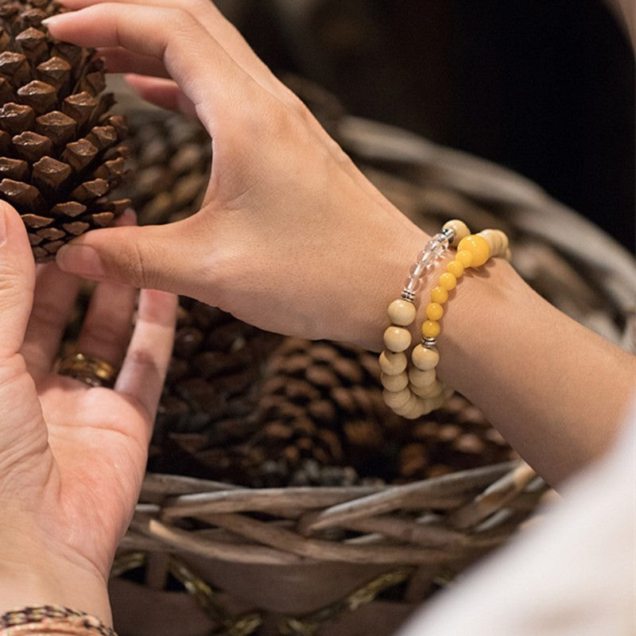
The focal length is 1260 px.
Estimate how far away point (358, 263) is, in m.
0.41
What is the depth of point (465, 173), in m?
0.59
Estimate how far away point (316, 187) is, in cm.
40.1
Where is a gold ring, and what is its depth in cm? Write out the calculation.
Location: (87, 370)
Endpoints: (57, 362), (116, 377)
Span in pixels = √((116 - 57)² + (377 - 362)²) = 61 px
Real span ≈ 2.1 cm
Depth = focal length × real span / span in pixels = 1260 × 2.1 / 61 = 43.4 cm
